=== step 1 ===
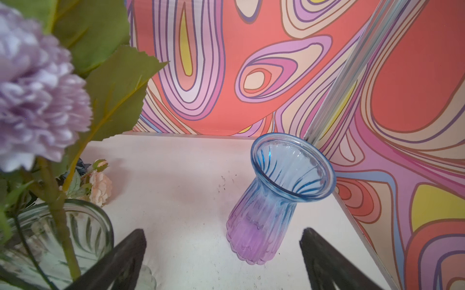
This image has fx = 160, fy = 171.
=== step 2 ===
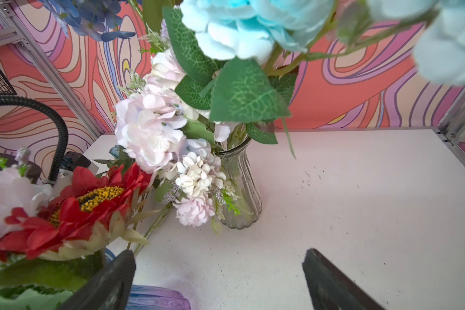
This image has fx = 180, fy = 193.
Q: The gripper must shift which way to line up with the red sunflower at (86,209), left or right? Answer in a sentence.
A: Relative to the end effector, the red sunflower at (86,209) falls on the left.
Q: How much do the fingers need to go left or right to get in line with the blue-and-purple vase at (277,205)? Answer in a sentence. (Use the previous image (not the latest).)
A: For the fingers to line up with the blue-and-purple vase at (277,205), the hand should shift 0.072 meters right.
